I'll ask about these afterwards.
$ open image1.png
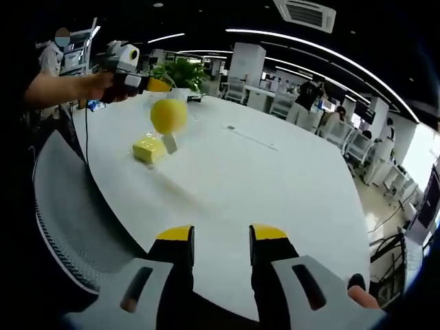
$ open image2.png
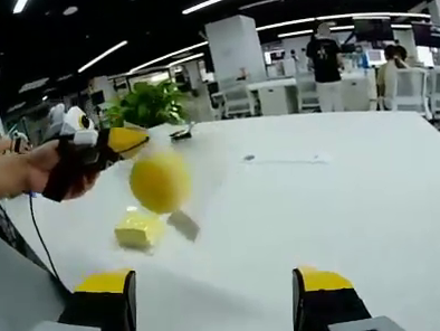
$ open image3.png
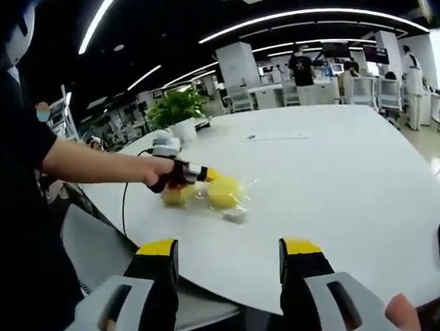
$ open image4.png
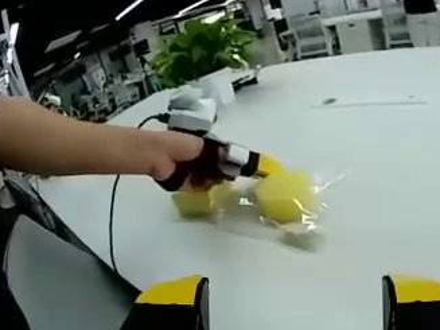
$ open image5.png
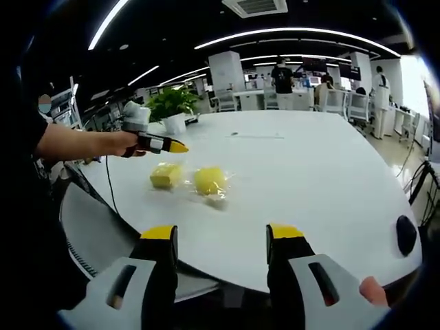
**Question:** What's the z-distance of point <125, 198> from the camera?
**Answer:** 39.8 centimeters

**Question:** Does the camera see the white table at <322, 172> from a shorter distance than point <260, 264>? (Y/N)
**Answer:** N

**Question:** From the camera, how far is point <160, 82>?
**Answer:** 518.3 centimeters

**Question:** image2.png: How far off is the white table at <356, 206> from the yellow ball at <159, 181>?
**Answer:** 35.3 centimeters

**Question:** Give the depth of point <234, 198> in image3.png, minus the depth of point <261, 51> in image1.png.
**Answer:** -390.3 centimeters

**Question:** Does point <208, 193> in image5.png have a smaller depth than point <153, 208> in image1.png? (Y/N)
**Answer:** N

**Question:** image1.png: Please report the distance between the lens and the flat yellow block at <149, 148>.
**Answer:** 37.2 centimeters

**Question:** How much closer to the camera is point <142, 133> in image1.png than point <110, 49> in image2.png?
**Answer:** 410.4 centimeters

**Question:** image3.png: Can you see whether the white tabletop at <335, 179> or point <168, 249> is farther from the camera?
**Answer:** The white tabletop at <335, 179>

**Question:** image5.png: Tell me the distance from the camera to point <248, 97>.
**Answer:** 302.0 centimeters

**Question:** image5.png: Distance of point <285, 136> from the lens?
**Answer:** 58.1 centimeters

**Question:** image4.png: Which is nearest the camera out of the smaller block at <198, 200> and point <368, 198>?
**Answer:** Point <368, 198>

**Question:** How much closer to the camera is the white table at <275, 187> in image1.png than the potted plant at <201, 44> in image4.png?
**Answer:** 48.6 centimeters

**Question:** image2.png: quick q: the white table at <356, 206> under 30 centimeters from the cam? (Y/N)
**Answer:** N

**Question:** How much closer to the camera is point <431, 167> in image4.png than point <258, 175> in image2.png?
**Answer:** 29.5 centimeters

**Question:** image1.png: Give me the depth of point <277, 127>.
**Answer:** 85.3 centimeters

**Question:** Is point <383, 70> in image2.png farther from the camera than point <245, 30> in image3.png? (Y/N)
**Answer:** N

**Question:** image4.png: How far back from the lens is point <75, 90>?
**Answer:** 541.3 centimeters

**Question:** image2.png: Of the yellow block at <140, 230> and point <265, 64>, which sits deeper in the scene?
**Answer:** Point <265, 64>

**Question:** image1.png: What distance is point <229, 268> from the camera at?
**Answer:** 19.7 centimeters

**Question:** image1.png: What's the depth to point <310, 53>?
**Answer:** 315.2 centimeters

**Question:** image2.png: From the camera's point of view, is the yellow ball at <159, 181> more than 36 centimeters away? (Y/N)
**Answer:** N

